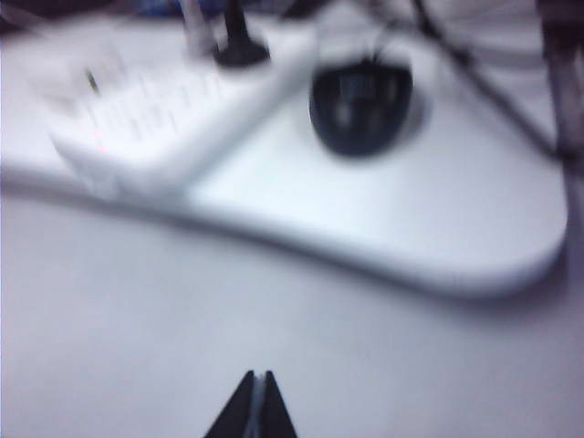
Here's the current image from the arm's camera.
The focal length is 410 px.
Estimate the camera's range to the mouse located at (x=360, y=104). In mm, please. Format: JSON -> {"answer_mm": 227}
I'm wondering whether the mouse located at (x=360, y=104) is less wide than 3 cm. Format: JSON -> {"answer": false}
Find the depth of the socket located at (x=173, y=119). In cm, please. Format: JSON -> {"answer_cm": 23.5}
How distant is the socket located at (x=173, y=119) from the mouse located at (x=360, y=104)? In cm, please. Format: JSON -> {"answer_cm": 10.5}
